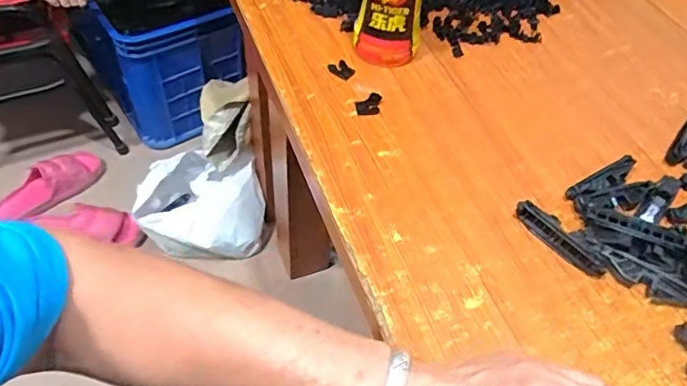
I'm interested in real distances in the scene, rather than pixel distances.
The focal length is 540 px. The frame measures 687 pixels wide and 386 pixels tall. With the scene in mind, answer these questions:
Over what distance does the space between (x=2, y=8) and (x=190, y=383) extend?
943 millimetres

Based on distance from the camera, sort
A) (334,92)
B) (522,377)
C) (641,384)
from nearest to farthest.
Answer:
(522,377) < (641,384) < (334,92)

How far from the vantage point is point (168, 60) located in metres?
1.109

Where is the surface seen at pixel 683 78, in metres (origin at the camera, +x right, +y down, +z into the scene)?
(0.373, -0.126, 0.587)

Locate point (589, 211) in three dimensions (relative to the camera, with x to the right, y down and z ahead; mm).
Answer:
(205, 15, 445)

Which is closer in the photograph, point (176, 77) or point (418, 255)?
point (418, 255)

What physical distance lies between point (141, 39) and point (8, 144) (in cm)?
47.1

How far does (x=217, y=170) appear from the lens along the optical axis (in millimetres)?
1058

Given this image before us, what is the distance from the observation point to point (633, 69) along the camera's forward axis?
1.954ft

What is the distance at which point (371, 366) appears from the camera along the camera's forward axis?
1.011ft

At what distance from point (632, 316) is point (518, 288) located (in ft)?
0.284

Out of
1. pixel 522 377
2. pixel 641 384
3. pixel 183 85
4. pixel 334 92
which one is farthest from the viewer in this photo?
pixel 183 85

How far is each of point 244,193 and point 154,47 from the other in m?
0.352

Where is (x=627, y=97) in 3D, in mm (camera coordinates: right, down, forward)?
(302, -101, 569)

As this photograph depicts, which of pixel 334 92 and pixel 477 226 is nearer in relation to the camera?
pixel 477 226

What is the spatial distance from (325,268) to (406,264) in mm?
677

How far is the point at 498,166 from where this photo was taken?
49.1 centimetres

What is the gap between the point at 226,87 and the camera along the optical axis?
113.3 cm

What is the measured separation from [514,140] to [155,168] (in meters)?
0.667

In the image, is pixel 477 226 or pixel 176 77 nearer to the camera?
pixel 477 226

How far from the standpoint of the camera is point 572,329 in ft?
1.295

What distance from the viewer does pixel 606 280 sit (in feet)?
1.382

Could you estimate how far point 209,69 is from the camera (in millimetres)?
1174
